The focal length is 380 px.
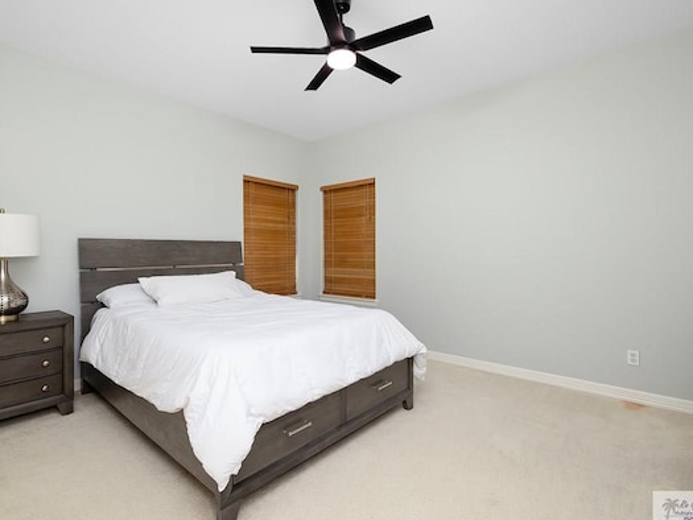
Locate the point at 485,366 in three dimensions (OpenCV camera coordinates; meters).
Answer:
(1.26, 0.98, 3.53)

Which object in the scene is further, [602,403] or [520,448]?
[602,403]

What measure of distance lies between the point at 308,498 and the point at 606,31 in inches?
131

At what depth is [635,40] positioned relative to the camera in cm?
272

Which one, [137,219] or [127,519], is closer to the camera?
[127,519]

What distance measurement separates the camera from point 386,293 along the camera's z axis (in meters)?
4.21

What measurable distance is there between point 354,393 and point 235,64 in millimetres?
2548

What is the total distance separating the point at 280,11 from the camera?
2.25 metres

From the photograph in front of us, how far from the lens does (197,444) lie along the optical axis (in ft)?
4.91

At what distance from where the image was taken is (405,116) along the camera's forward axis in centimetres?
400

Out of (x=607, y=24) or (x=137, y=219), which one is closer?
(x=607, y=24)

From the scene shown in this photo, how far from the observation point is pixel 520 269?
3329mm

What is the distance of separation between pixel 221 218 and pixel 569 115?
3.26 meters

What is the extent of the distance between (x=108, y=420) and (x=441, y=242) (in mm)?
3103

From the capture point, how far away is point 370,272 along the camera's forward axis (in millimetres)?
4372

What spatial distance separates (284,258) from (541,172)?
290 cm

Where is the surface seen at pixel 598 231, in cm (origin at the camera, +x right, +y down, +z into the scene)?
(190, -22, 295)

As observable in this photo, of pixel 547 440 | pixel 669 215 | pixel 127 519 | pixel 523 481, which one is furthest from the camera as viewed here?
pixel 669 215

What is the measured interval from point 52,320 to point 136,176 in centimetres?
141

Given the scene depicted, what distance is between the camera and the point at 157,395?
1794 mm

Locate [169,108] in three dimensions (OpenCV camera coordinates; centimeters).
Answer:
(-166, -141, 343)

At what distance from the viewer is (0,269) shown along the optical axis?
2362 mm

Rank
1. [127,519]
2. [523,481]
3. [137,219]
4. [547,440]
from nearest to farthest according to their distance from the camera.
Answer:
[127,519] < [523,481] < [547,440] < [137,219]
